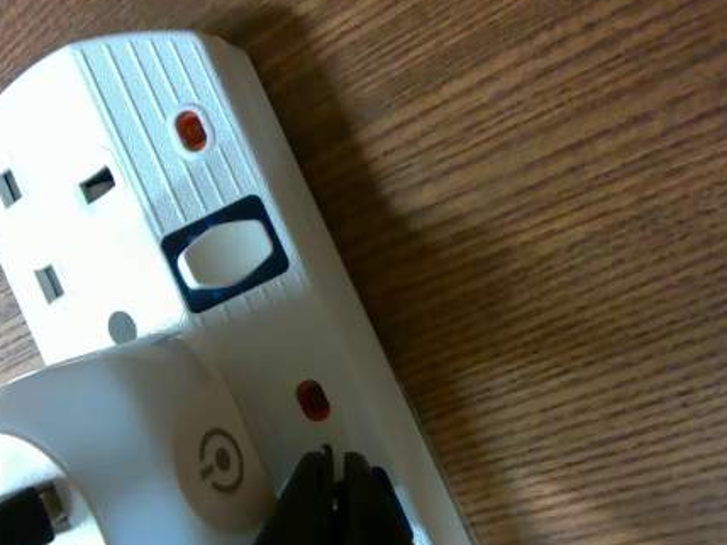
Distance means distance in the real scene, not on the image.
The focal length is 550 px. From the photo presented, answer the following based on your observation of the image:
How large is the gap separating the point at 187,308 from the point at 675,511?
0.096 m

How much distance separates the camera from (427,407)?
11.4 centimetres

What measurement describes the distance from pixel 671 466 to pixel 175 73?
115 millimetres

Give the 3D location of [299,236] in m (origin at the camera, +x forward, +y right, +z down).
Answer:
(0.101, -0.012, -0.007)

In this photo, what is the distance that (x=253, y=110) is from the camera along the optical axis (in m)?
0.105

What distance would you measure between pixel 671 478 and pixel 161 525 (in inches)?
3.42

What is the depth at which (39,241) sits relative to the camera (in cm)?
10.9

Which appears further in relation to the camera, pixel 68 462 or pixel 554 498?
pixel 554 498

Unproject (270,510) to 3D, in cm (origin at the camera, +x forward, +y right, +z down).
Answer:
(8.3, -1.4, 3.6)

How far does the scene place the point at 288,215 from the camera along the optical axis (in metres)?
0.101

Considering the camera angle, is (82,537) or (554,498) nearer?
(82,537)

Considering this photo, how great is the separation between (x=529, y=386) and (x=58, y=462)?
0.081 meters

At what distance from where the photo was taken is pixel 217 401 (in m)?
0.083

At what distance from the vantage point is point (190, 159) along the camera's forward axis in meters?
0.099

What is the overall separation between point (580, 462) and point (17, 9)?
0.167 metres

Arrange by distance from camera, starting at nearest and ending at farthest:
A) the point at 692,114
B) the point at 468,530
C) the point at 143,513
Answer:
the point at 143,513 < the point at 692,114 < the point at 468,530

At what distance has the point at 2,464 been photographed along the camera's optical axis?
0.074 meters

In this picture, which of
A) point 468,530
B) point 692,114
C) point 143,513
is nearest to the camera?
point 143,513

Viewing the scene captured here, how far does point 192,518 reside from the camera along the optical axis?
0.232 feet

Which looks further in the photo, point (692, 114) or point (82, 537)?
point (692, 114)

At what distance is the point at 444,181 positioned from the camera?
0.106 m

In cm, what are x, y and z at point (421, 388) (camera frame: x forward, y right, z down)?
(11.4, 1.2, 2.4)

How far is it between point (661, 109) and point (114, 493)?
101 mm
